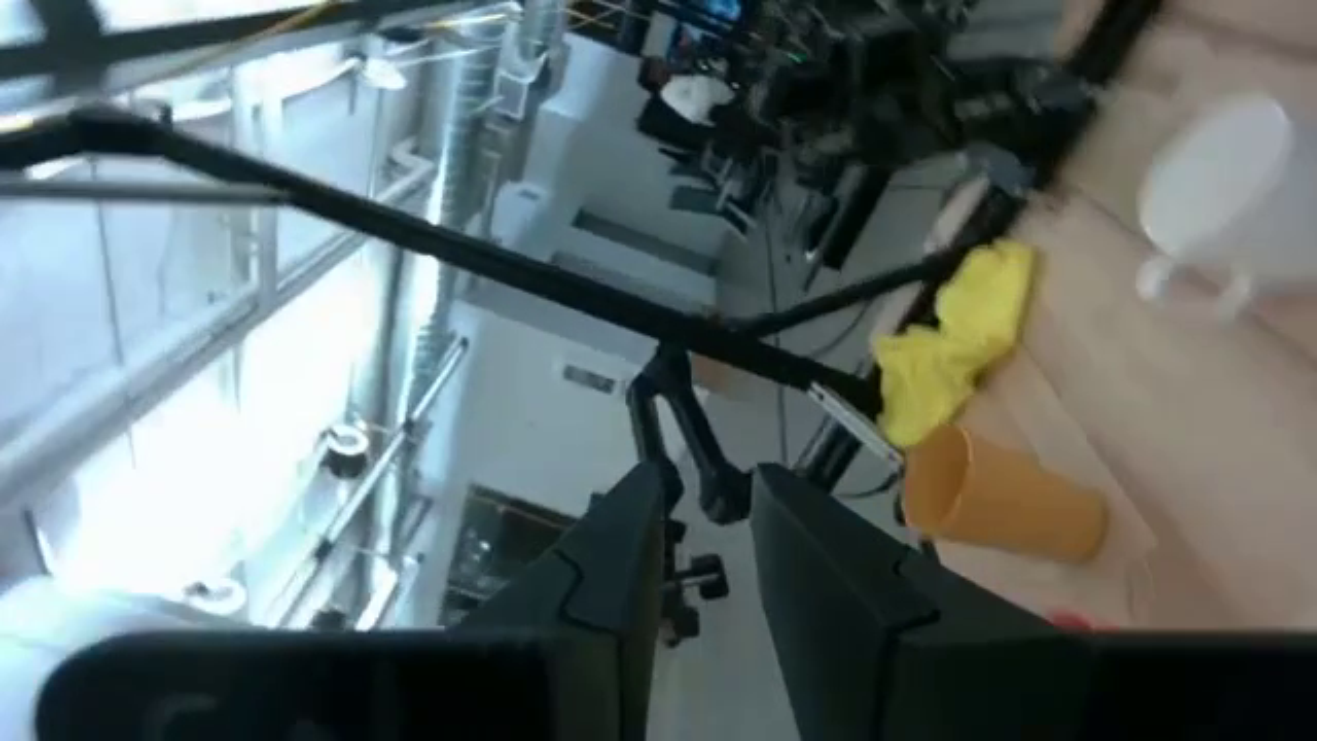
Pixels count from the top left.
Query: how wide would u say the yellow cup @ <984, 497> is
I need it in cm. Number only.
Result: 6.8
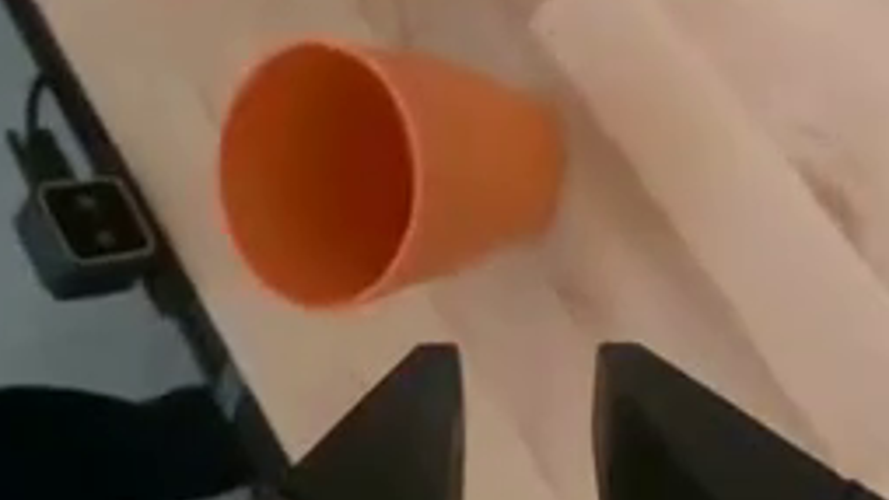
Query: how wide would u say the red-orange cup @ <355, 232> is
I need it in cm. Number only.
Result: 6.6
